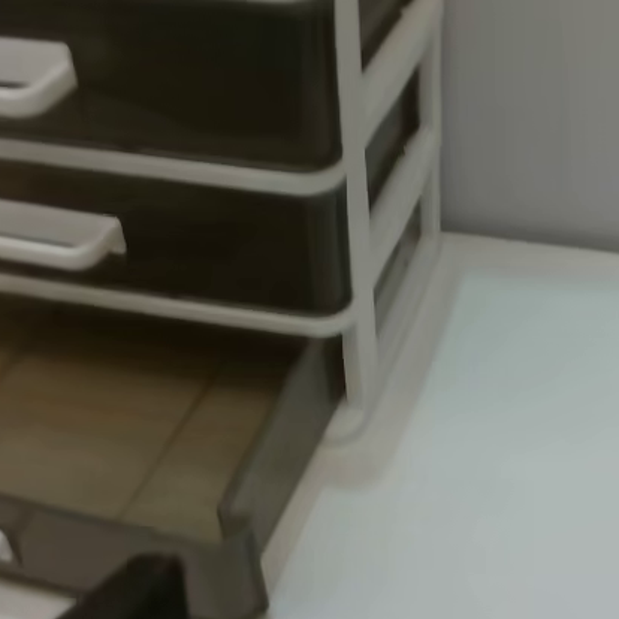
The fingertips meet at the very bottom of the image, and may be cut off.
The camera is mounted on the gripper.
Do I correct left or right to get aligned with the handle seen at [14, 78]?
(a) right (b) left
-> b
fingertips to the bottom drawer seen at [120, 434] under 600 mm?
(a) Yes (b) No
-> a
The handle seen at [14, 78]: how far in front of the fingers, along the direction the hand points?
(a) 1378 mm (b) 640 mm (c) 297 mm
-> c
